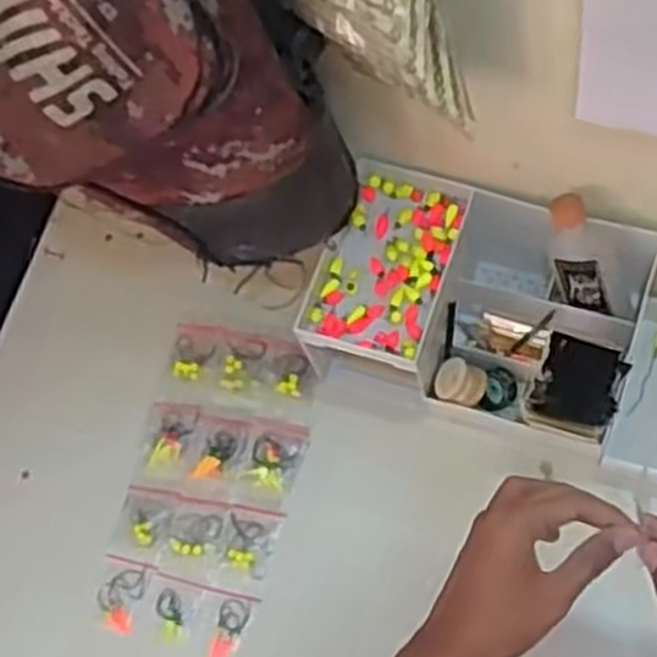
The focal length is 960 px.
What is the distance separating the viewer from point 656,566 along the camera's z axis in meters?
0.496

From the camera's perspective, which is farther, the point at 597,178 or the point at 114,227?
the point at 114,227

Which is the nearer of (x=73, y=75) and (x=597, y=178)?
(x=73, y=75)

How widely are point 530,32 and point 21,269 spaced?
468mm

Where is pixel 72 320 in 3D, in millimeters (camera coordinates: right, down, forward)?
(-197, -1, 824)

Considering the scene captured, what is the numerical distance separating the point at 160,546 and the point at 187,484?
0.050 meters

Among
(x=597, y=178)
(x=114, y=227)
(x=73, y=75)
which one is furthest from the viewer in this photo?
(x=114, y=227)

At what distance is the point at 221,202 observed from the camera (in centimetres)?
63.2

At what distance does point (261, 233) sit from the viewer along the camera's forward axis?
0.662 metres

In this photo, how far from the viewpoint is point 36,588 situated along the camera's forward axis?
0.736 m

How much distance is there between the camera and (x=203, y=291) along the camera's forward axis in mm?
806

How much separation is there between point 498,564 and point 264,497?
0.272 metres

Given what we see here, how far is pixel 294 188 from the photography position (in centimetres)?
63.3

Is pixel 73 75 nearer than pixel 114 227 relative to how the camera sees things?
Yes

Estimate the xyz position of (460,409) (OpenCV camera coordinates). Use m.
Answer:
(0.101, 0.062, 0.727)

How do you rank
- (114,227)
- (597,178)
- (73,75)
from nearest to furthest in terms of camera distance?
(73,75) < (597,178) < (114,227)

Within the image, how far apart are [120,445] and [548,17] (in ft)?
1.450

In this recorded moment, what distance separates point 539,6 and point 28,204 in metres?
0.472

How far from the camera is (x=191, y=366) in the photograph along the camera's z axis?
2.550ft

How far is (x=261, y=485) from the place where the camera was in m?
0.733

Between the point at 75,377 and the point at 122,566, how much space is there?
0.158 metres

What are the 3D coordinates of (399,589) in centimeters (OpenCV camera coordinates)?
(5.4, 19.8, 71.5)

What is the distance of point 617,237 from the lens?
0.684m
